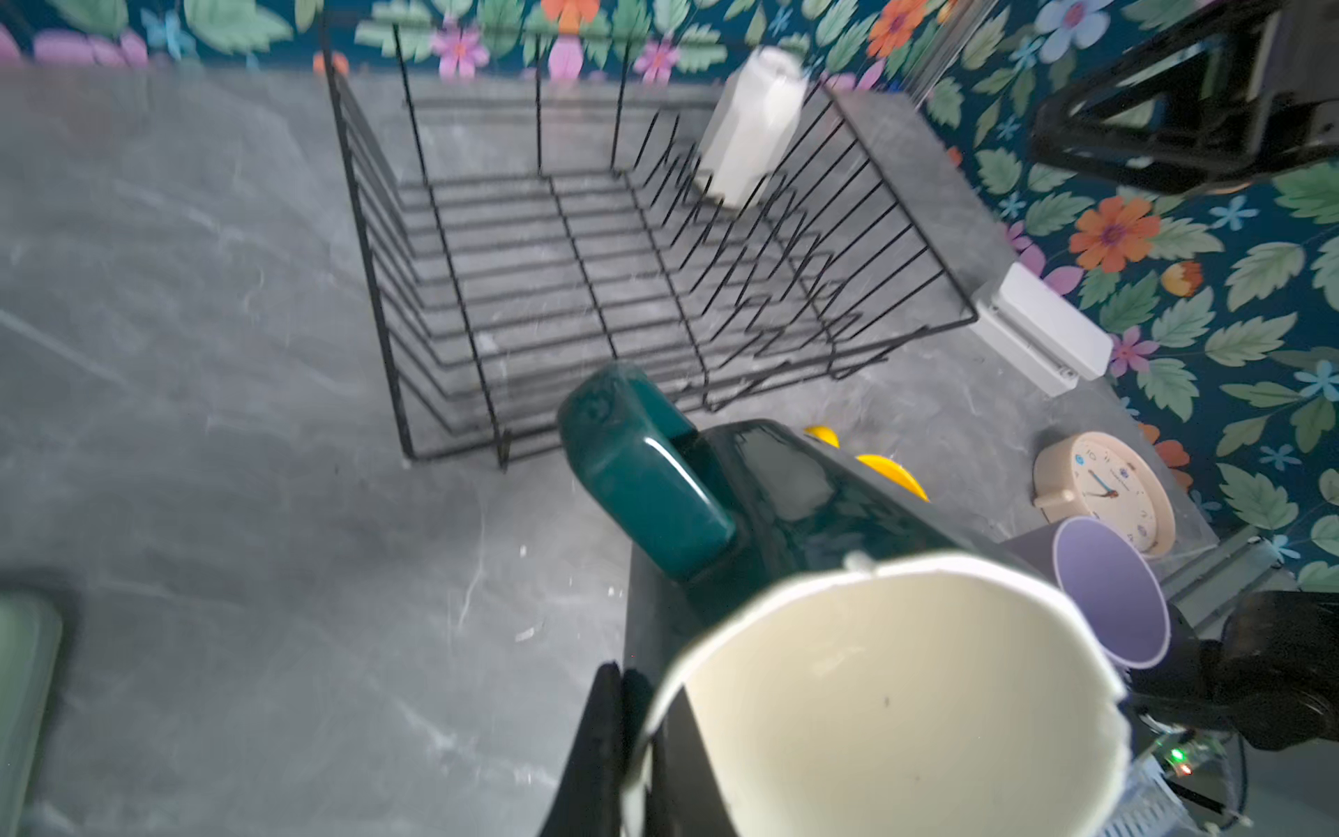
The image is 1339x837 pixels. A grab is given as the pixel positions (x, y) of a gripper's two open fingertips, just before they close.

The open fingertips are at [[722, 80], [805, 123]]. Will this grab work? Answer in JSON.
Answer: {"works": true}

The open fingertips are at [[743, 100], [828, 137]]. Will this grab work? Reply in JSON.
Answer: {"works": false, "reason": "finger_hits_object"}

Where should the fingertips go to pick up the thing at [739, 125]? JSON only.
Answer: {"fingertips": [[713, 84], [801, 126]]}

